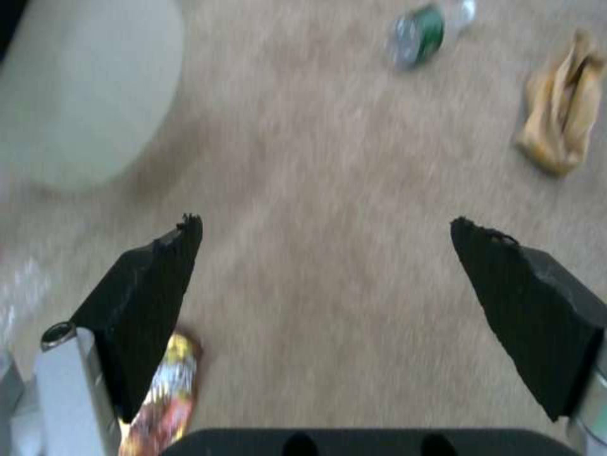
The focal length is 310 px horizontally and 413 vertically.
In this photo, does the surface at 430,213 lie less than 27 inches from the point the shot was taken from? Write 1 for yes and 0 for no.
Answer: 1
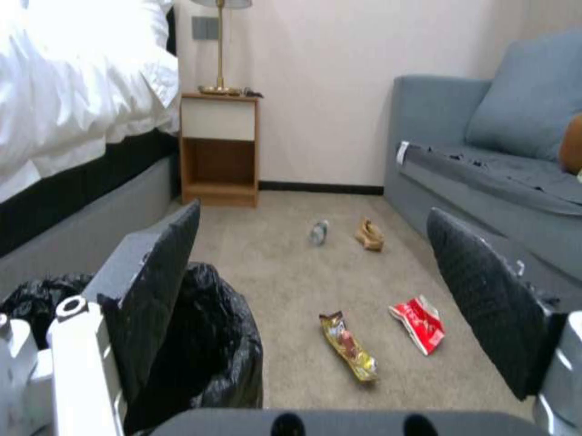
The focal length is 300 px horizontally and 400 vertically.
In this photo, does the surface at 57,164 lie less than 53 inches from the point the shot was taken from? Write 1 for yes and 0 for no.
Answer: 1
